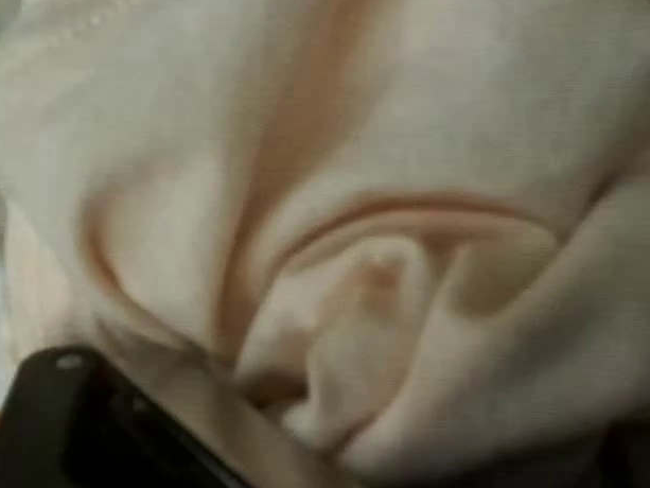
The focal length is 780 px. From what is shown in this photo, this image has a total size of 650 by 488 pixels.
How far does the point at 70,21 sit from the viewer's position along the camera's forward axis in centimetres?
11.9

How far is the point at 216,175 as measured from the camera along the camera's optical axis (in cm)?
10.5

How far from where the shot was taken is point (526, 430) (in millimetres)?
96

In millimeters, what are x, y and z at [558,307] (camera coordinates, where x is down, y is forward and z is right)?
(7, 93, 27)

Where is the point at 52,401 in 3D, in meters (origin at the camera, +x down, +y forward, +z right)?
(0.021, 0.103, -0.037)

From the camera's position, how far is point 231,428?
0.098m

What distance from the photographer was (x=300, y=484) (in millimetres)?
89

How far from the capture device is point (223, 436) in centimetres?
9.5

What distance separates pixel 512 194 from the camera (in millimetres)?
97

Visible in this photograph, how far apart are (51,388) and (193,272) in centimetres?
2.6

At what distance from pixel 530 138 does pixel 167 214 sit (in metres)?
0.049

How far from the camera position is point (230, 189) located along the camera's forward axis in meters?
0.105

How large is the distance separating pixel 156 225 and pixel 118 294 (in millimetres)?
13

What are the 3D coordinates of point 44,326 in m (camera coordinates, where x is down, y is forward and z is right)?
(0.014, 0.127, -0.047)

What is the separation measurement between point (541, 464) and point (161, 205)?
60mm

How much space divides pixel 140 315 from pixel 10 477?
0.104 feet

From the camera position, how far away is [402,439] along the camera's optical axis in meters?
0.095
